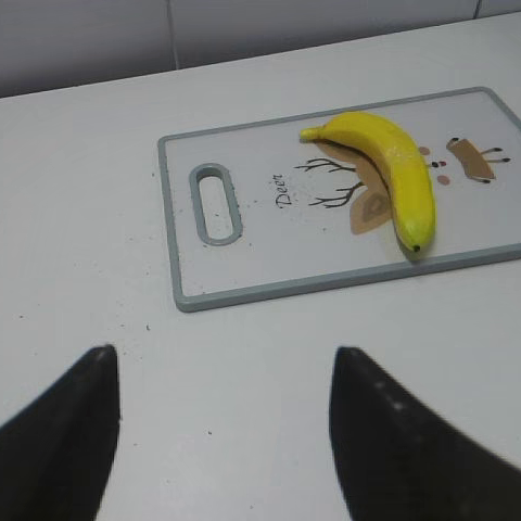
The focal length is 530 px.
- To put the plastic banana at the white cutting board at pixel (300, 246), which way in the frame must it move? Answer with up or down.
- Down
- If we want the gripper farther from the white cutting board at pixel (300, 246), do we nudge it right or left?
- Left
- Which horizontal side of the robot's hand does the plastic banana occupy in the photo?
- Right
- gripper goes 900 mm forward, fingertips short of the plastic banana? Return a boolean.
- False
